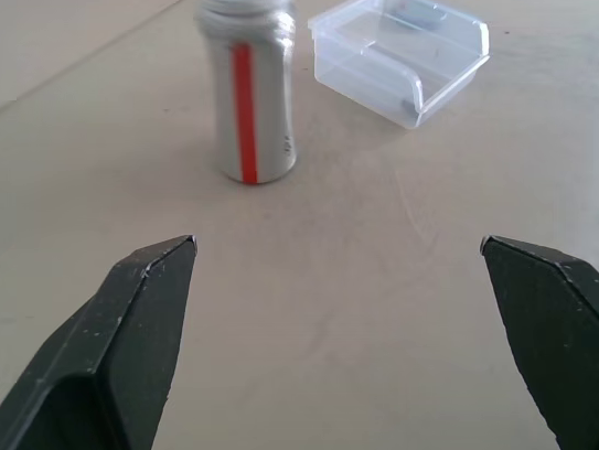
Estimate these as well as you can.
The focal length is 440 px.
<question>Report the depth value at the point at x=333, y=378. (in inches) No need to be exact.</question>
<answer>Its depth is about 7 inches.</answer>
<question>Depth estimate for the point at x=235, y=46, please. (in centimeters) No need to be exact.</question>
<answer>Estimated at 20 centimeters.</answer>
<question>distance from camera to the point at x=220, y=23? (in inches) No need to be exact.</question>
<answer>Depth: 8 inches.</answer>
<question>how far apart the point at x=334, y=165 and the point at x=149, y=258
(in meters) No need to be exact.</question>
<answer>Straight line: 0.21 meters.</answer>
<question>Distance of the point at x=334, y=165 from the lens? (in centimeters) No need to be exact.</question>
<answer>Somewhere near 28 centimeters.</answer>
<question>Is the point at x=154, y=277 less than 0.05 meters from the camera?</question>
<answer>No</answer>
